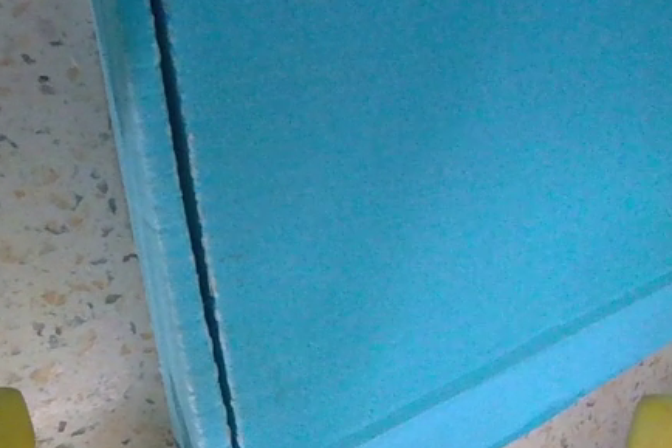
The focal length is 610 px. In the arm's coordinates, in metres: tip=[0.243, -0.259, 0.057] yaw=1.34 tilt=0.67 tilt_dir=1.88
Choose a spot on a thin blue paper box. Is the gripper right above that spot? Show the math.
Thin blue paper box: at (440, 84)
Going straight down, the gripper lands at: (271, 383)
Offset right in the picture ≈ 0.038 m
Offset up in the picture ≈ 0.053 m
Picture right, in the arm's axes = (cos(yaw), sin(yaw)) = (cos(1.34), sin(1.34)) = (0.229, 0.973)
Picture up, in the arm's axes = (-sin(yaw), cos(yaw)) = (-0.973, 0.229)
Move = offset right * picture right + offset up * picture up = 0.038 * (0.229, 0.973) + 0.053 * (-0.973, 0.229) = (-0.043, 0.049) m
Goal = tip + move = (0.243, -0.259) + (-0.043, 0.049) = (0.200, -0.210) m
Length of the move = sqrt((-0.043)^2 + 0.049^2) = 0.065 m
Lined up (within 0.02 m)? 0.065 >= 0.02, so no
